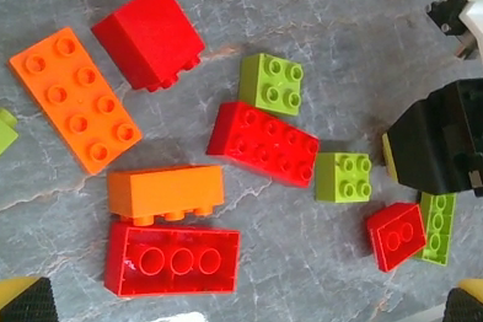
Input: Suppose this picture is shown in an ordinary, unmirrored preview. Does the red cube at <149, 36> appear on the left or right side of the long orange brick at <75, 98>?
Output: Right.
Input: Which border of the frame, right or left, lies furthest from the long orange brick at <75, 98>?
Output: Right.
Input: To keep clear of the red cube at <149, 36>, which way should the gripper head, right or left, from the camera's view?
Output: Right.
